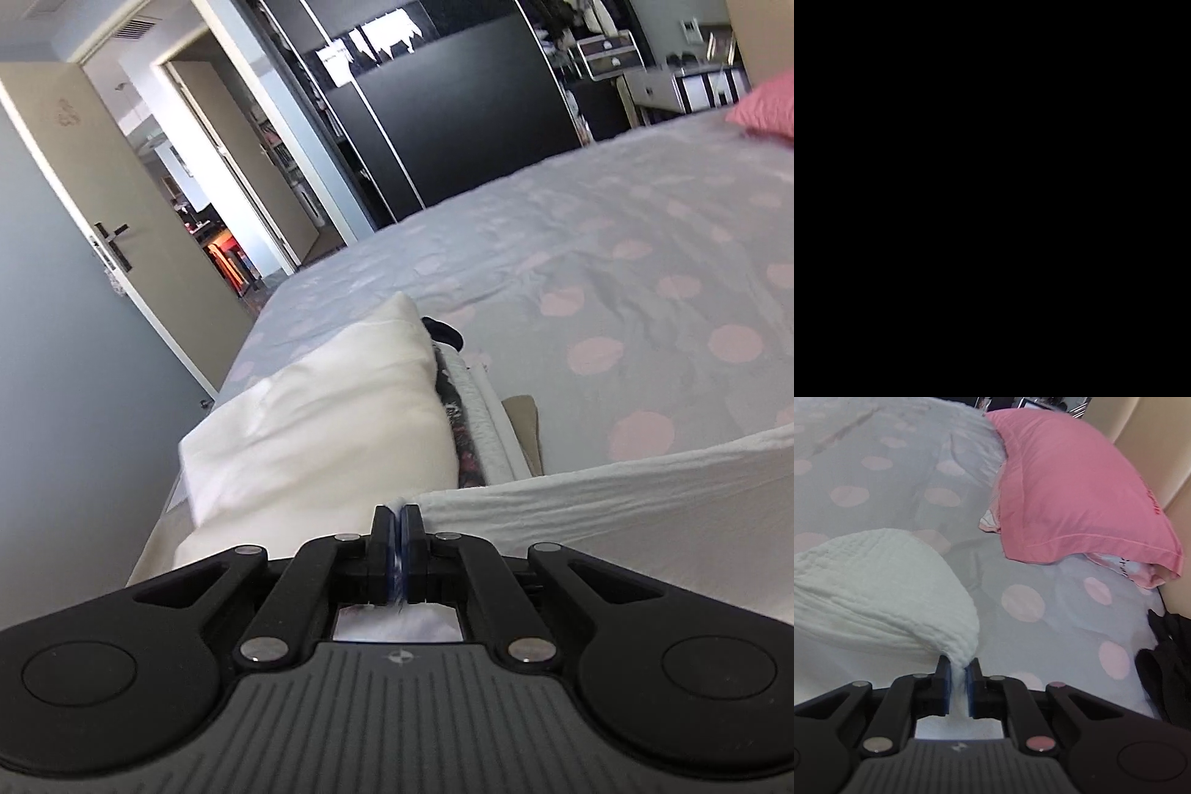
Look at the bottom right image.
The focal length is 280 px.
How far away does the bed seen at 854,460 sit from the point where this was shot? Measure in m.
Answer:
0.527
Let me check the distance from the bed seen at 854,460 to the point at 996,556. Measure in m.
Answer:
0.404
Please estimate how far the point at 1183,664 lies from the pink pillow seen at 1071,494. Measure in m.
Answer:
0.404
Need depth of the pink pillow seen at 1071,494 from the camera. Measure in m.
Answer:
0.533
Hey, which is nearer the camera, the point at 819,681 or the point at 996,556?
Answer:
point at 819,681
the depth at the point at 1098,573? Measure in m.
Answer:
0.576
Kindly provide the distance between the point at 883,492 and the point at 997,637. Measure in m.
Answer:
0.356
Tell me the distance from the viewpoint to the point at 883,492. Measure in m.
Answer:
0.487
